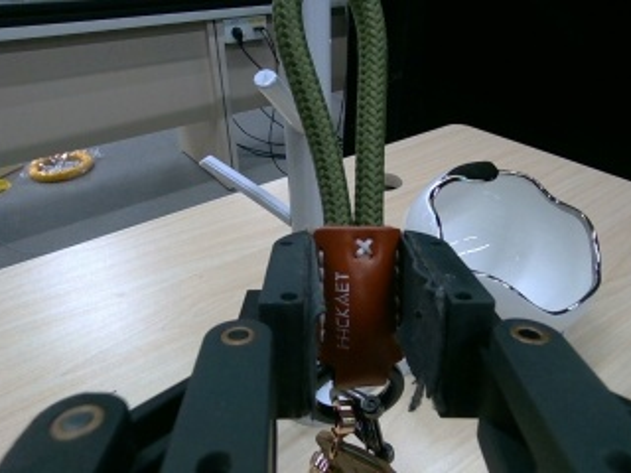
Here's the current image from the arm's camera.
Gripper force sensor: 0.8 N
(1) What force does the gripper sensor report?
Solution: 0.8 N
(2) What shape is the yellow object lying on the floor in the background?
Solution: A ring
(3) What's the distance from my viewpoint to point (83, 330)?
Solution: roughly 13.2 inches
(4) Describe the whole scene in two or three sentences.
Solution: A dark two-fingered gripper holds a brown leather piece attached to a looped green braided cord, with metal hardware hanging below. Behind it is a light wood table with a white stand that has angled pegs and a white container with a wavy silver rim. In the background are a grey floor, a desk, some black cables and a yellow ring-shaped item.
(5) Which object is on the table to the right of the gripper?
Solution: A white bowl-like container with a wavy silver rim is on the table to the right of the gripper.
